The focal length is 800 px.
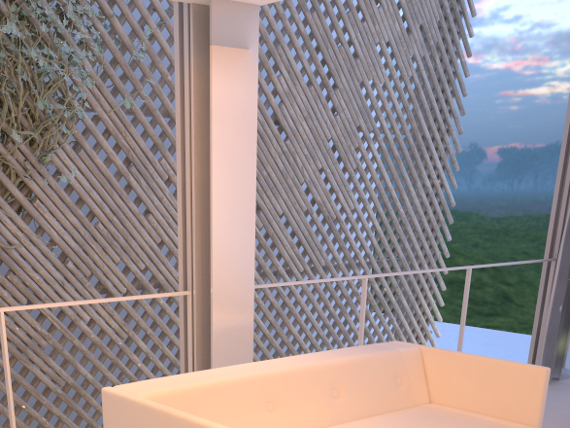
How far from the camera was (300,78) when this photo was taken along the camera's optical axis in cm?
490

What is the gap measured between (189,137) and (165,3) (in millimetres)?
3607

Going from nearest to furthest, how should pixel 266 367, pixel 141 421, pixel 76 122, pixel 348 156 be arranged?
pixel 141 421, pixel 266 367, pixel 76 122, pixel 348 156

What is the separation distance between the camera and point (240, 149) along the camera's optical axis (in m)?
2.32

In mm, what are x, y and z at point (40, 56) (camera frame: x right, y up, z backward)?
(-959, 573, -3535)

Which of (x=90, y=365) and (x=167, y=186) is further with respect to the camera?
(x=90, y=365)

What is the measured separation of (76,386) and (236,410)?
7.07ft

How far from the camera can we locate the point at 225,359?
2.30m

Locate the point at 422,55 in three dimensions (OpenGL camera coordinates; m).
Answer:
(0.82, 0.87, -5.74)

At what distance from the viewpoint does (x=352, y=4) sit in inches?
204

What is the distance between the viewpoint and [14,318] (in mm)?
3533

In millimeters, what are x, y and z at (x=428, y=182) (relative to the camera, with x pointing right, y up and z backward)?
(946, 167, -5906)

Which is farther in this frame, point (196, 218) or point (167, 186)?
point (167, 186)

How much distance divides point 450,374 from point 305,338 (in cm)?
295

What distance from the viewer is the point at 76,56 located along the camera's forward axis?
3.59m

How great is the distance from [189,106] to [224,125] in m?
0.11

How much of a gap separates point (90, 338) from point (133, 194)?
73.6 inches

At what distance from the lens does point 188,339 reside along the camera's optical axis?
235 cm

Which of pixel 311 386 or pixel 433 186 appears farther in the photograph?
pixel 433 186

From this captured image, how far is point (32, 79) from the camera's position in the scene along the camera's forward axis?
3.66 m

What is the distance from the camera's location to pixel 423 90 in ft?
19.4

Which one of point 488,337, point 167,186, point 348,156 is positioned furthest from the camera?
point 488,337

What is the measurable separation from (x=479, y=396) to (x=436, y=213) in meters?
3.96
